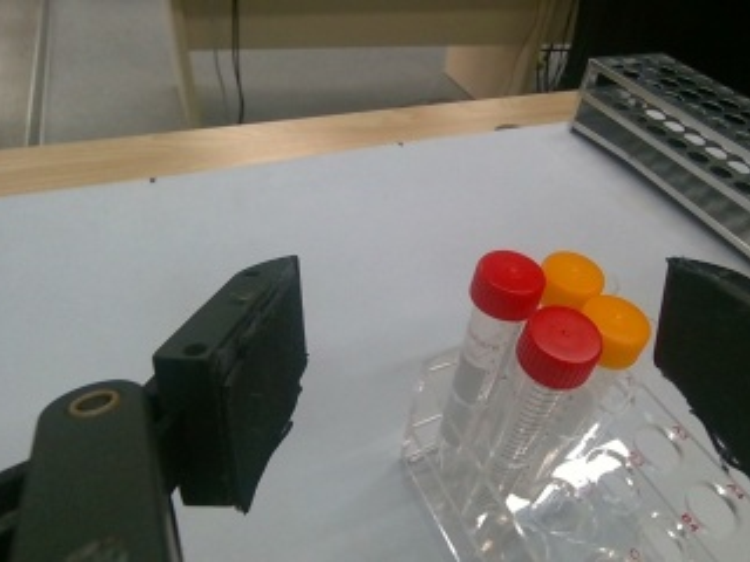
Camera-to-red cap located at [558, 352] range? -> 5.1 inches
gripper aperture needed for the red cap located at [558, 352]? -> 0.8 inches
